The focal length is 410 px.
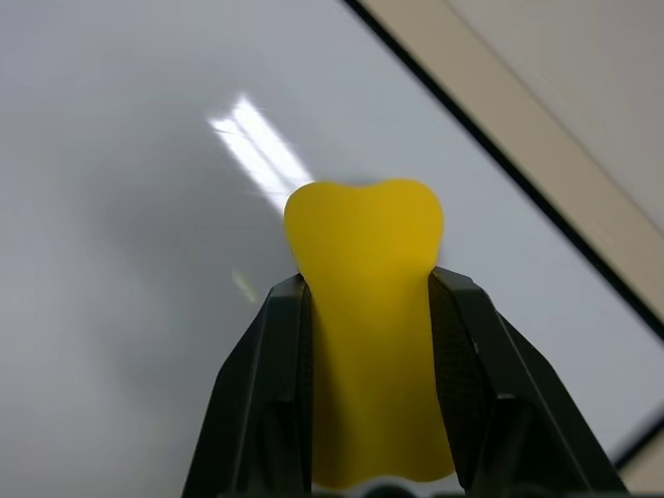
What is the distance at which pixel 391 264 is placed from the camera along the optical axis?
93mm

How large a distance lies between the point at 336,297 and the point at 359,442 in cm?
3.1

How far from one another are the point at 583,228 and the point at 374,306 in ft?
0.22

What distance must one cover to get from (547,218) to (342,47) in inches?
2.97

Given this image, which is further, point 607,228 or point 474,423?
point 607,228

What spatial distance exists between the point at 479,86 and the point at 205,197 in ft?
0.28

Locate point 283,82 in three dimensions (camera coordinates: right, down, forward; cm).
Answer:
(-1.2, -4.8, 11.8)

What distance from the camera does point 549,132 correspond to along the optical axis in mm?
117

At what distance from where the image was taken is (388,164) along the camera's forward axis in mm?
115

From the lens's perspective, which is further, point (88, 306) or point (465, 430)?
point (88, 306)

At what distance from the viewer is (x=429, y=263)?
94mm

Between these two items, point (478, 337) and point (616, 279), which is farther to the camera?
point (616, 279)

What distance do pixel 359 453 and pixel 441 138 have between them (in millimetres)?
84

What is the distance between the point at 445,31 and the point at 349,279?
0.267ft

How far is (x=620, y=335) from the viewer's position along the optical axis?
0.359 ft

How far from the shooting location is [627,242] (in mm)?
114

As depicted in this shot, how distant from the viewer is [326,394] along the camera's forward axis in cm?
8.6

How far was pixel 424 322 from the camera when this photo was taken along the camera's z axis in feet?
0.30

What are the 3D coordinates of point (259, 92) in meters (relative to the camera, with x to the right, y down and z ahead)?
(-0.019, -0.045, 0.119)

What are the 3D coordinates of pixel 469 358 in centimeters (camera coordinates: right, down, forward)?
(2.4, 1.8, 6.8)

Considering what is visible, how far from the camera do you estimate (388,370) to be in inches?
3.47
